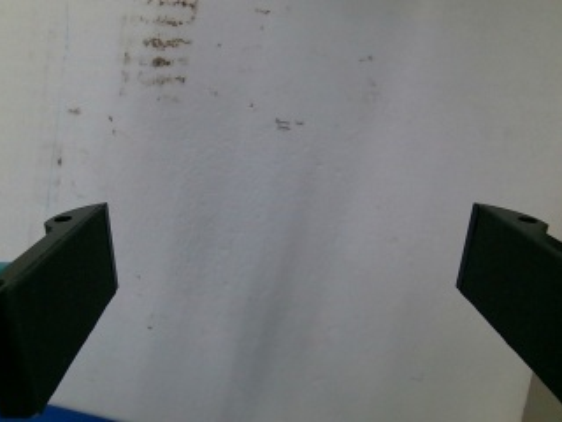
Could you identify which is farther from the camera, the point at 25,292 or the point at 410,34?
the point at 410,34

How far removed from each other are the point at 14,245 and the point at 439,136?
0.263 m

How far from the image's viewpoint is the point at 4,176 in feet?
0.736

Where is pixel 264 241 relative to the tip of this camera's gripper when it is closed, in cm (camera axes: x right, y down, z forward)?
(-1.1, 1.0, 11.0)

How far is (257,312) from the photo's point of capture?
0.226m

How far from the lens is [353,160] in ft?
0.723

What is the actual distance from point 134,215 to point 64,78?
93 mm

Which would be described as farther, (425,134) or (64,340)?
(425,134)

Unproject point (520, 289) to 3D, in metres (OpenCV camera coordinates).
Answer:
(0.053, 0.017, 0.088)

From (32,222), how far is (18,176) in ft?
0.097

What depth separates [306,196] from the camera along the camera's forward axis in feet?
0.728

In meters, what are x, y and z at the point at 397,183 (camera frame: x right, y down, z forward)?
(0.065, -0.015, 0.221)

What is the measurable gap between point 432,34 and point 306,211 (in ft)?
0.394

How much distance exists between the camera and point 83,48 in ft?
0.720

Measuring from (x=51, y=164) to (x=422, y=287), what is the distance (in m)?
0.232

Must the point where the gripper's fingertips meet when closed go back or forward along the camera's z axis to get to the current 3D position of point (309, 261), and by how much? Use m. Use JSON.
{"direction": "forward", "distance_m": 0.110}

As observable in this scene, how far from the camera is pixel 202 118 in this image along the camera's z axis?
220 mm

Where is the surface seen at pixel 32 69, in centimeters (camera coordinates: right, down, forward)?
(-15.2, -8.6, 22.1)

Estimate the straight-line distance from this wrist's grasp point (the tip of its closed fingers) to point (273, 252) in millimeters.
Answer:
111

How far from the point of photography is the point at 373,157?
22.0 centimetres

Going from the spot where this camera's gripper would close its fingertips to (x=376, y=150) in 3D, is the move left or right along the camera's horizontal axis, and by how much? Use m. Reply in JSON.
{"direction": "right", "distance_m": 0.052}

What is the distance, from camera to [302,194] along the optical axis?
222 millimetres

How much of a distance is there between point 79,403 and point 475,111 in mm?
293

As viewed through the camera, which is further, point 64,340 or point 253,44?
point 253,44

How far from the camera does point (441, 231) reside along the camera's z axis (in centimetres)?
22.2
